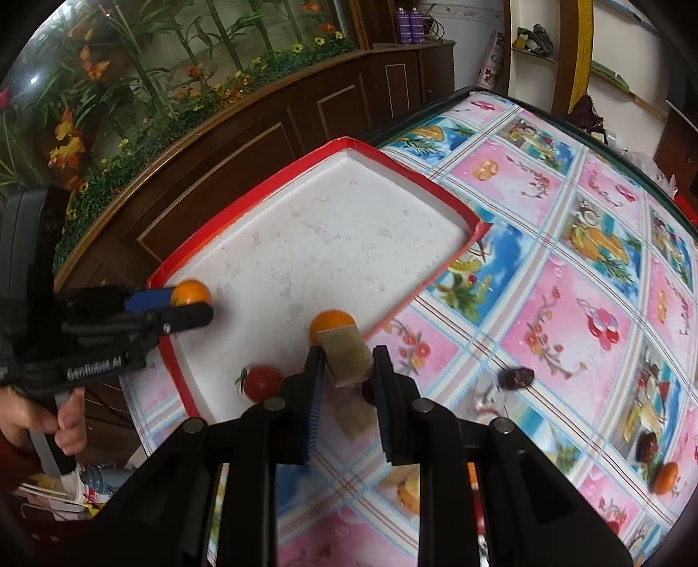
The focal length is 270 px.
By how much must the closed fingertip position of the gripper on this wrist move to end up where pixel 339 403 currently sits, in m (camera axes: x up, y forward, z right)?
(-0.049, 0.055, -0.006)

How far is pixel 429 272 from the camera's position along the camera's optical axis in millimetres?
222

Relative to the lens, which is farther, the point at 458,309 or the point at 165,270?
the point at 165,270

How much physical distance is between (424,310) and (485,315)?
51 millimetres

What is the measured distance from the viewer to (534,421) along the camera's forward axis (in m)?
0.144

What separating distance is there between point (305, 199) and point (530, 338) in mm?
262

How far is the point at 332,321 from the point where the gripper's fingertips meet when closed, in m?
0.057

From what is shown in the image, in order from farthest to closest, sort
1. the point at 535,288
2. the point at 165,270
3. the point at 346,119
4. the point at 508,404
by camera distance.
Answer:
the point at 346,119 → the point at 165,270 → the point at 535,288 → the point at 508,404

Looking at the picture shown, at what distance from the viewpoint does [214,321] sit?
0.231 m

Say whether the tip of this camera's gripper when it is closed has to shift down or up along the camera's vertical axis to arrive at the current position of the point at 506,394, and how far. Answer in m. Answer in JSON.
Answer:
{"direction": "down", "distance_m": 0.042}

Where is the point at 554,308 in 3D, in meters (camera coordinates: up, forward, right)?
(-0.018, 0.182, 0.182)

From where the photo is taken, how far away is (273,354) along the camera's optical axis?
20.8 centimetres

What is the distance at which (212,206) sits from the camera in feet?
2.763

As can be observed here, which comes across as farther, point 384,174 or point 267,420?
point 384,174

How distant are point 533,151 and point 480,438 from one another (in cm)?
40.8

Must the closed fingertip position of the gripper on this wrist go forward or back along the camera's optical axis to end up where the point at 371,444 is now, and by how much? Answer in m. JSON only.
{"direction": "forward", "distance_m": 0.036}

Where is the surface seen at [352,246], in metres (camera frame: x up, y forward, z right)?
(0.038, 0.245, 0.006)

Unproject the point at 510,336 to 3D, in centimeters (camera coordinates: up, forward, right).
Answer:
(-3.9, 18.2, 13.0)

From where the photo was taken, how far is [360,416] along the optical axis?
176 mm

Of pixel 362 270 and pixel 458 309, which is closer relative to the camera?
pixel 458 309

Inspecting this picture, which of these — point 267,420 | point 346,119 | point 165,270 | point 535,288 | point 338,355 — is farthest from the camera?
point 346,119

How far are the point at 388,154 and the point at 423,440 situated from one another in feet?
1.079

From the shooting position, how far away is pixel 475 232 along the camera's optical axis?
201 mm

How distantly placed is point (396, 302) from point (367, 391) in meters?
0.077

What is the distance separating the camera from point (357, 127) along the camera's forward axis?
1.122 meters

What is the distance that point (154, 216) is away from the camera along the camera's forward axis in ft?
2.260

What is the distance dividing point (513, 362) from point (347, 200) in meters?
0.221
